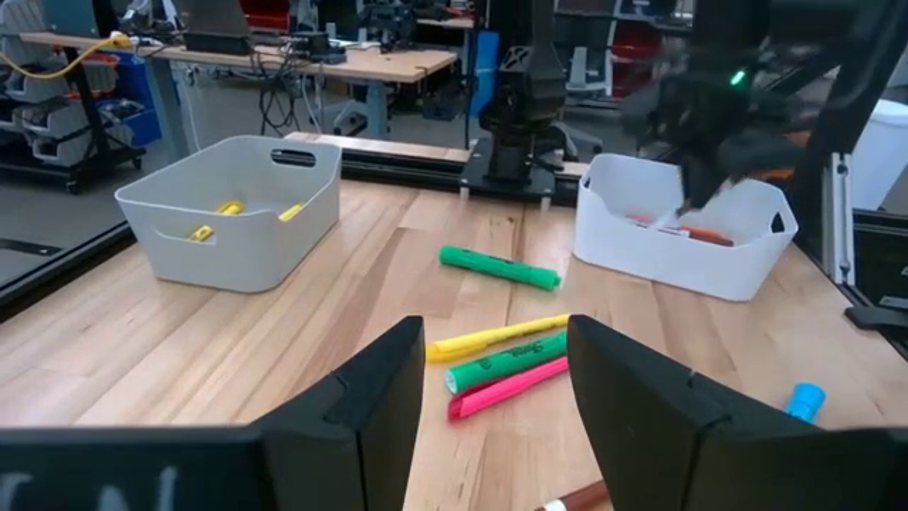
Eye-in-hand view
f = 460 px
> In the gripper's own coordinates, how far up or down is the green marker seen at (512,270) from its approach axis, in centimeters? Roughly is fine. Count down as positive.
11
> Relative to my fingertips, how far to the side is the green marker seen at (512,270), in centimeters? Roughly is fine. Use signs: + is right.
4
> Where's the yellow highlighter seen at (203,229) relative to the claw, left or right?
left
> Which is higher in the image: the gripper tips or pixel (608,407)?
the gripper tips
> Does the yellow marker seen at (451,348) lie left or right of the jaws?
left
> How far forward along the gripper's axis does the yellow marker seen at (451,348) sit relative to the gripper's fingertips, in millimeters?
214
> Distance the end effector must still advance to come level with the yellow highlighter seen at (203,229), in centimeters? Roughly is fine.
28
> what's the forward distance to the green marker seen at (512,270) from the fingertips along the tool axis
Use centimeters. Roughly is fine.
32
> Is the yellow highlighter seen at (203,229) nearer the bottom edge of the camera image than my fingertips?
no
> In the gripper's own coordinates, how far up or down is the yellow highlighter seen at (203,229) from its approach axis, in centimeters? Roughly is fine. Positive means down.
5
